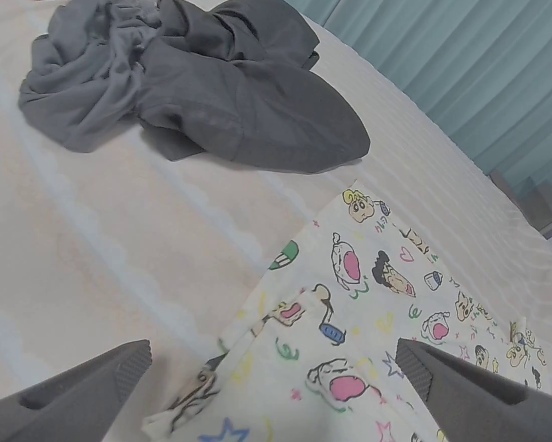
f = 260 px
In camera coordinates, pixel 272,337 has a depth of 6.1 inches.
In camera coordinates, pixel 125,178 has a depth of 6.9 inches.
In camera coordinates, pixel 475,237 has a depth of 18.8 inches.
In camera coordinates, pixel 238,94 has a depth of 8.4 inches.
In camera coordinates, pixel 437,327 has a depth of 9.9 inches.
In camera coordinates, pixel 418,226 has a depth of 13.9 inches.
